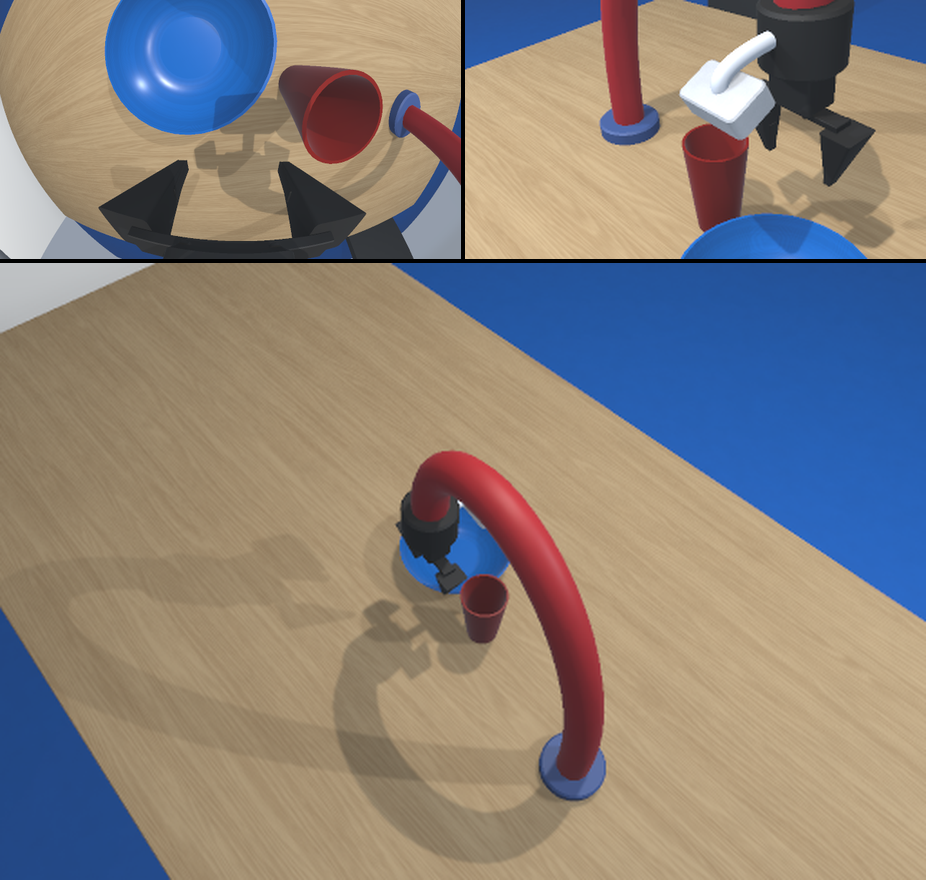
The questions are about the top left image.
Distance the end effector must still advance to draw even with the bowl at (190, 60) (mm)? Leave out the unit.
101

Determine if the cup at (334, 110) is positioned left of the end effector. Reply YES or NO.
NO

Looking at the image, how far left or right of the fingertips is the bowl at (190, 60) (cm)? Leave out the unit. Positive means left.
5.2

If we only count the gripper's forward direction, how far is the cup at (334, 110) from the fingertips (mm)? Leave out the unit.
46

